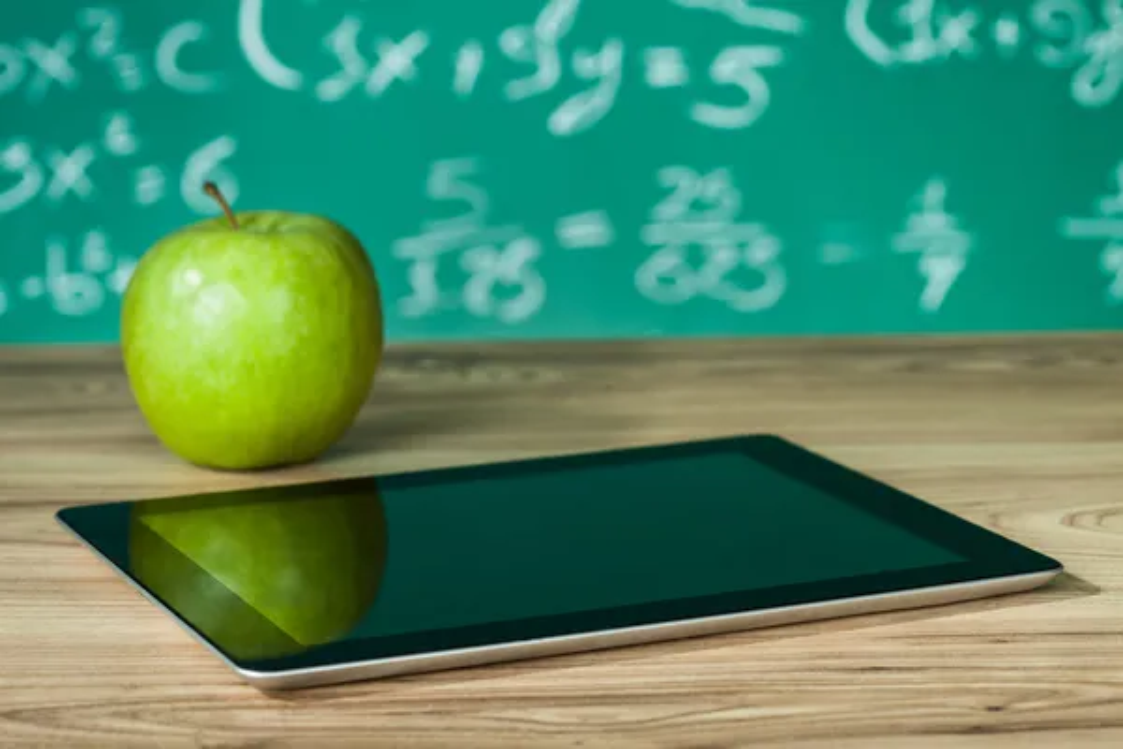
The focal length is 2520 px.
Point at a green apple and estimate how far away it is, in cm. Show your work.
Pixel: (253, 337)
Edges: (160, 439), (347, 233)
Apparent size = sqrt((347 - 160)^2 + (439 - 233)^2) = 278 px
Actual size: about 8.8 cm
Depth = focal length * actual size / apparent size = 2520 * 8.8 / 278 = 79.8 cm
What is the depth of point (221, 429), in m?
0.80
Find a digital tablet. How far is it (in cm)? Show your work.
Pixel: (538, 557)
Edges: (66, 527), (1047, 557)
Apparent size = sqrt((1047 - 66)^2 + (557 - 527)^2) = 981 px
Actual size: about 27.2 cm
Depth = focal length * actual size / apparent size = 2520 * 27.2 / 981 = 69.9 cm
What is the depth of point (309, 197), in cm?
101.4
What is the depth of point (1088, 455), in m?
0.84
